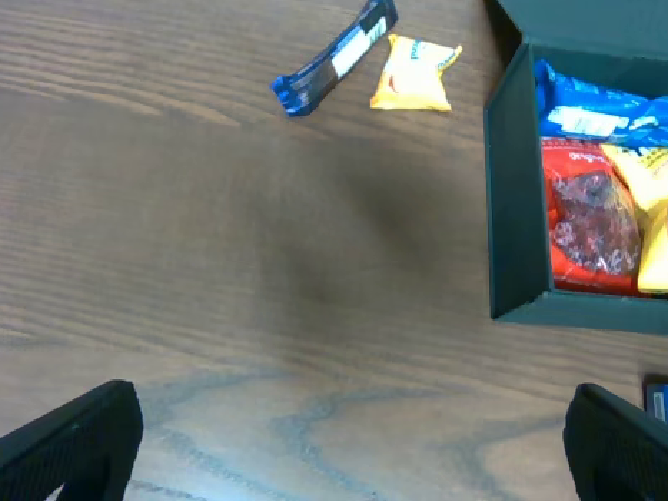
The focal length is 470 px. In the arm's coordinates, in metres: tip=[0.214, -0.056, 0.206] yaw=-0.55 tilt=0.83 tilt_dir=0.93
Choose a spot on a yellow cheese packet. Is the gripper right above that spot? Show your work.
Yellow cheese packet: at (411, 90)
Where the gripper would land: (311, 417)
Error right in the picture ≈ 0.067 m
Error up in the picture ≈ 0.242 m
Picture right, in the arm's axes = (cos(yaw), sin(yaw)) = (cos(-0.55), sin(-0.55)) = (0.853, -0.523)
Picture up, in the arm's axes = (-sin(yaw), cos(yaw)) = (0.523, 0.853)
Move = error right × picture right + error up × picture up = 0.067 × (0.853, -0.523) + 0.242 × (0.523, 0.853) = (0.184, 0.171) m
Target = tip + move = (0.214, -0.056) + (0.184, 0.171) = (0.398, 0.115) m
Distance to move = √(0.184² + 0.171²) = 0.251 m
Lined up (within 0.02 m)? 0.251 ≥ 0.02, so no
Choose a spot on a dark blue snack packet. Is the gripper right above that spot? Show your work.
Dark blue snack packet: at (299, 88)
Where the gripper would land: (311, 417)
Error right in the picture ≈ -0.019 m
Error up in the picture ≈ 0.236 m
Picture right, in the arm's axes = (cos(yaw), sin(yaw)) = (cos(-0.55), sin(-0.55)) = (0.853, -0.523)
Picture up, in the arm's axes = (-sin(yaw), cos(yaw)) = (0.523, 0.853)
Move = error right × picture right + error up × picture up = -0.019 × (0.853, -0.523) + 0.236 × (0.523, 0.853) = (0.107, 0.211) m
Target = tip + move = (0.214, -0.056) + (0.107, 0.211) = (0.321, 0.155) m
Distance to move = √(0.107² + 0.211²) = 0.237 m
Lined up (within 0.02 m)? 0.237 ≥ 0.02, so no
